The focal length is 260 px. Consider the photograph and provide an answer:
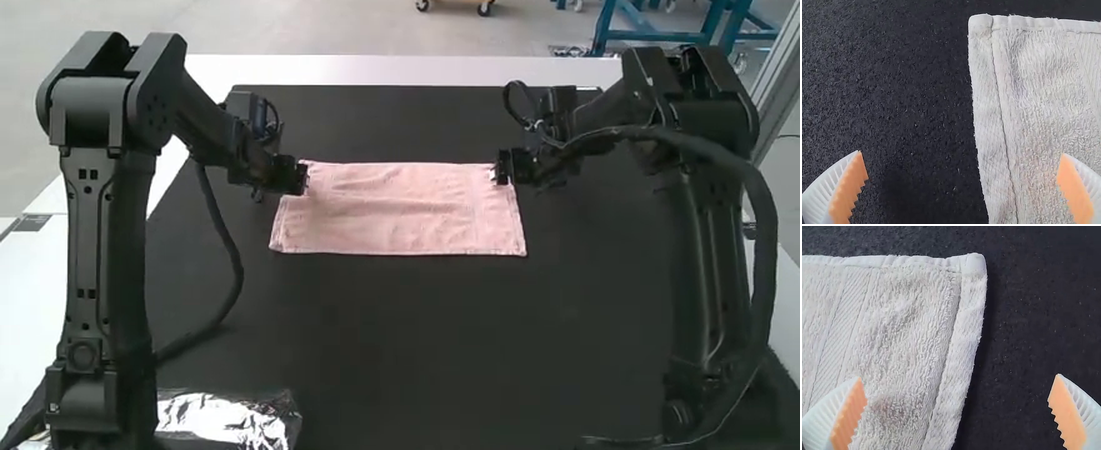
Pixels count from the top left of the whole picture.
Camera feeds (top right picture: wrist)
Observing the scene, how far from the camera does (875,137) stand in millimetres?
123

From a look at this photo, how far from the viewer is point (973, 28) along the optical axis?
0.140 metres

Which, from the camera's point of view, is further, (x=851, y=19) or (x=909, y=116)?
(x=851, y=19)

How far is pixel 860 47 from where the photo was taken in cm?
14.1

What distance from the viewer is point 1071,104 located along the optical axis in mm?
123

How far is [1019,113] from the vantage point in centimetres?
12.3

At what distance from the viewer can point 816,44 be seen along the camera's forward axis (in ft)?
0.479

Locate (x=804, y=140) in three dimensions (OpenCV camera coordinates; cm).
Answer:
(-9.5, 1.4, 12.5)

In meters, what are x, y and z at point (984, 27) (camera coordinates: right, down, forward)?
(0.012, -0.051, 0.139)

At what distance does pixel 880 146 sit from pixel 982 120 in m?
0.052

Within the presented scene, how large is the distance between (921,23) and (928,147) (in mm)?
74

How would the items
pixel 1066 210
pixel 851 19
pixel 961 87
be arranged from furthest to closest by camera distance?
pixel 851 19, pixel 961 87, pixel 1066 210

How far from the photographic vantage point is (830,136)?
0.125 m

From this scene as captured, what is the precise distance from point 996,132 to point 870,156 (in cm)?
6.3

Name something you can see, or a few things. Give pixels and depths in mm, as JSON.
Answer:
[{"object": "towel", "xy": [1045, 93], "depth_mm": 126}]

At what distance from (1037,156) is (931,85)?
6.3 cm

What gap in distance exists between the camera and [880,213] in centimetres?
11.2

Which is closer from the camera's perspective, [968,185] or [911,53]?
[968,185]
